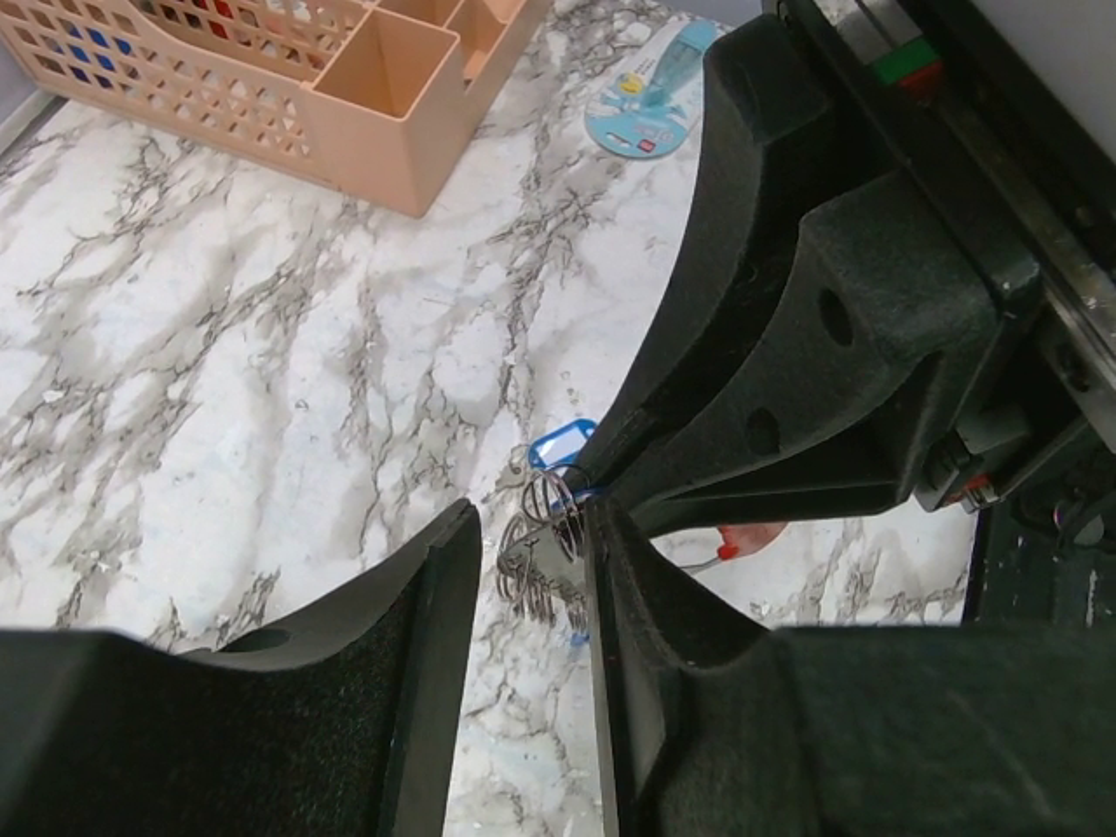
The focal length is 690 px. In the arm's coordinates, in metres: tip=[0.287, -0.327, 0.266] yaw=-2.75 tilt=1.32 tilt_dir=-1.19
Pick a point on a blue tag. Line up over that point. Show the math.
Blue tag: at (544, 452)
Going straight down, the gripper lands at: (529, 551)
Offset right in the picture ≈ 0.010 m
Offset up in the picture ≈ 0.120 m
Picture right, in the arm's axes = (cos(yaw), sin(yaw)) = (cos(-2.75), sin(-2.75)) = (-0.924, -0.382)
Picture up, in the arm's axes = (-sin(yaw), cos(yaw)) = (0.382, -0.924)
Move = offset right · picture right + offset up · picture up = 0.010 · (-0.924, -0.382) + 0.120 · (0.382, -0.924) = (0.037, -0.115) m
Goal = tip + move = (0.287, -0.327) + (0.037, -0.115) = (0.324, -0.442) m
Length of the move = √(0.037² + (-0.115)²) = 0.121 m
Already lined up (within 0.02 m)? 0.121 ≥ 0.02, so no
